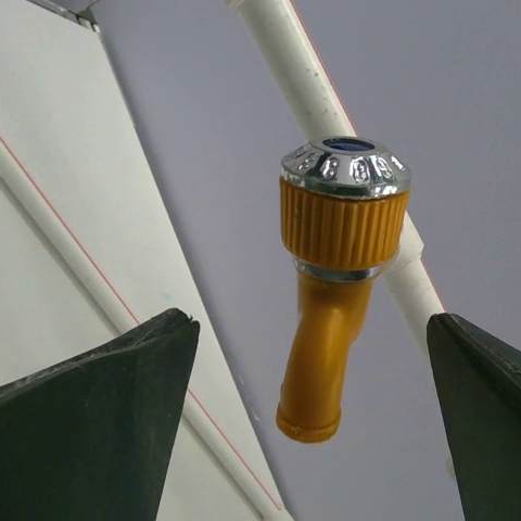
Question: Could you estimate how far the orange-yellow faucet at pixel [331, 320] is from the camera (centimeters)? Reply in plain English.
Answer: The camera is separated from the orange-yellow faucet at pixel [331, 320] by 13.5 centimetres.

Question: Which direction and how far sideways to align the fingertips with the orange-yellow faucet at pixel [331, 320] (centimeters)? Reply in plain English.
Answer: The arm's lateral step to align the jaws with the orange-yellow faucet at pixel [331, 320] is 0.6 centimetres to the right.

